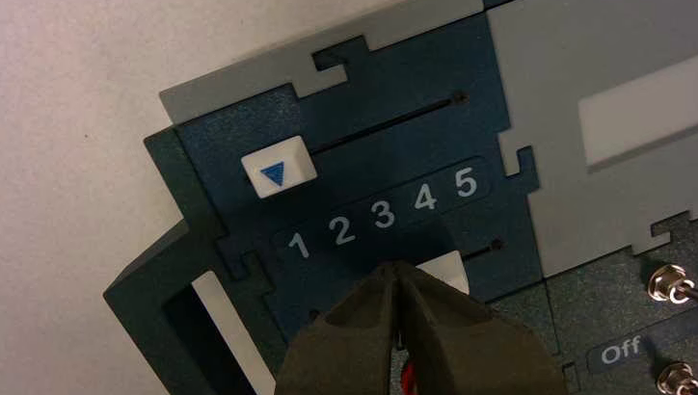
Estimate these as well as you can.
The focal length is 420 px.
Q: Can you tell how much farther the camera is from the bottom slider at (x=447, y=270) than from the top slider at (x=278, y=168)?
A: 0.029 metres
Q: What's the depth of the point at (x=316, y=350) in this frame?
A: 0.078 metres
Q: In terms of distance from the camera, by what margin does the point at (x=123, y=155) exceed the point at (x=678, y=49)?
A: 0.075 metres
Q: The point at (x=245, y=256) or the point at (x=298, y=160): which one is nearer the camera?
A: the point at (x=298, y=160)
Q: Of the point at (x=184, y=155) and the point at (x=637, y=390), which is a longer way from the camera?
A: the point at (x=637, y=390)
